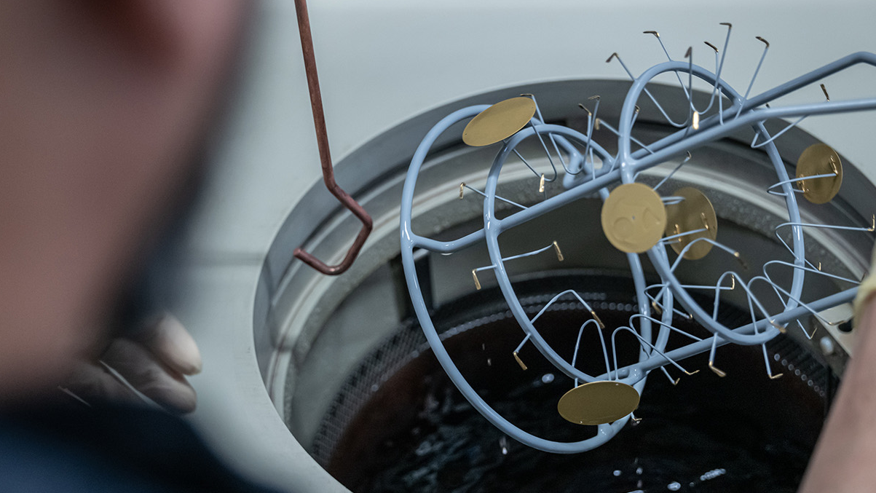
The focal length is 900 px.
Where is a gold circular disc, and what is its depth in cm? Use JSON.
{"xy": [598, 403], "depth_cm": 52.2}
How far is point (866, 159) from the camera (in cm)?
74.9
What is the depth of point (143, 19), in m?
0.385
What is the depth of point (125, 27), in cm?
37.8
